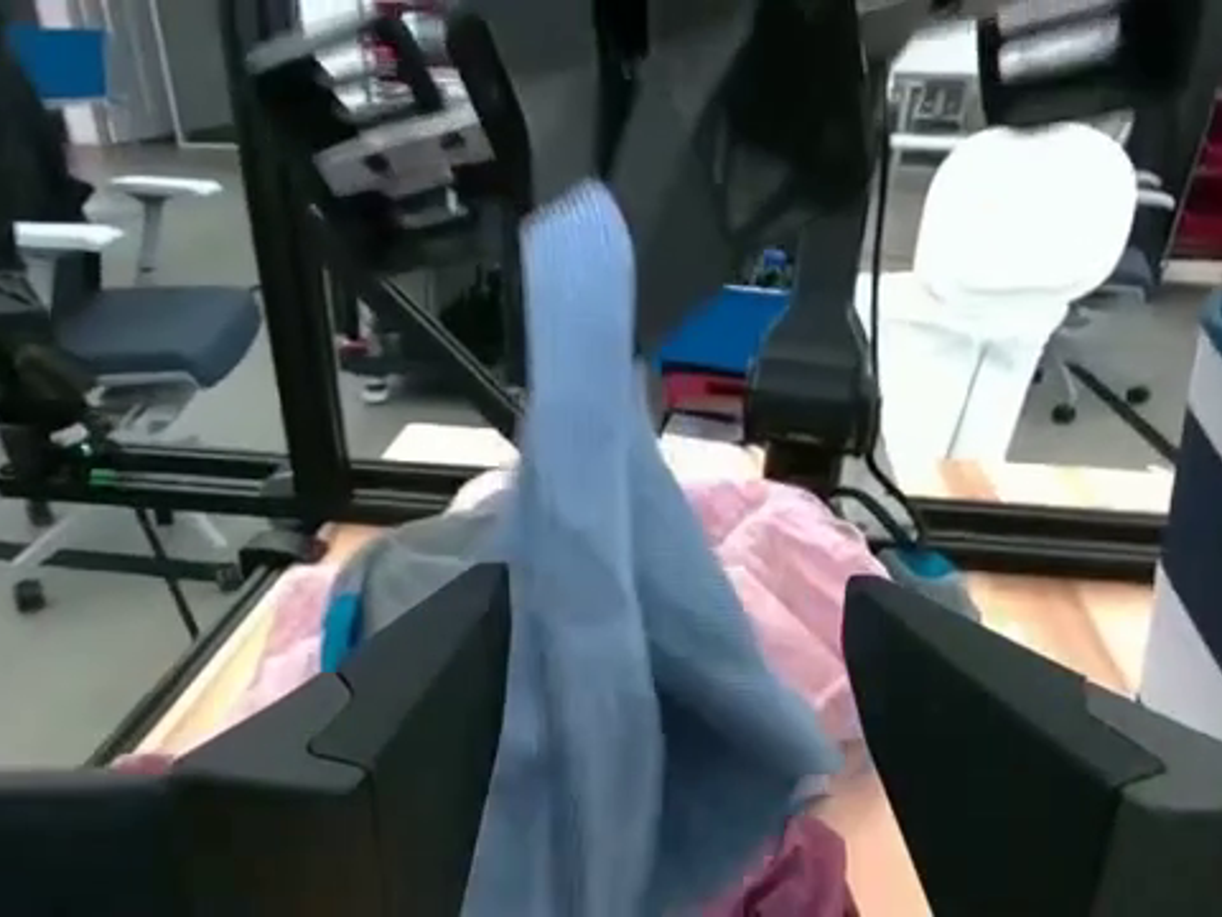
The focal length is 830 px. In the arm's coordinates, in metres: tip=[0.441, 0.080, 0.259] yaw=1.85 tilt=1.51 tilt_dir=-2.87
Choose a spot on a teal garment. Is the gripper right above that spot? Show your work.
Teal garment: at (655, 640)
Spot straight below the gripper: (684, 644)
Error right in the image ≈ -0.004 m
Error up in the image ≈ 0.002 m
Image right, in the arm's axes = (cos(yaw), sin(yaw)) = (cos(1.85), sin(1.85)) = (-0.276, 0.961)
Image up, in the arm's axes = (-sin(yaw), cos(yaw)) = (-0.961, -0.276)
Move = error right × image right + error up × image up = -0.004 × (-0.276, 0.961) + 0.002 × (-0.961, -0.276) = (-0.001, -0.004) m
Target = tip + move = (0.441, 0.080) + (-0.001, -0.004) = (0.440, 0.076) m
Length of the move = √((-0.001)² + (-0.004)²) = 0.004 m
Lined up (within 0.02 m)? 0.004 < 0.02, so yes
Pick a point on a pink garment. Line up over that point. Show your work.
Pink garment: at (790, 874)
Spot straight below the gripper: (684, 644)
Error right in the image ≈ 0.065 m
Error up in the image ≈ 0.149 m (measured in the arm's xy plane; from this camera angle, the point appears below the landing spot)
Image right, in the arm's axes = (cos(yaw), sin(yaw)) = (cos(1.85), sin(1.85)) = (-0.276, 0.961)
Image up, in the arm's axes = (-sin(yaw), cos(yaw)) = (-0.961, -0.276)
Move = error right × image right + error up × image up = 0.065 × (-0.276, 0.961) + 0.149 × (-0.961, -0.276) = (-0.161, 0.021) m
Target = tip + move = (0.441, 0.080) + (-0.161, 0.021) = (0.280, 0.101) m
Length of the move = √((-0.161)² + 0.021²) = 0.162 m
Lined up before the move (within 0.02 m)? 0.162 ≥ 0.02, so no
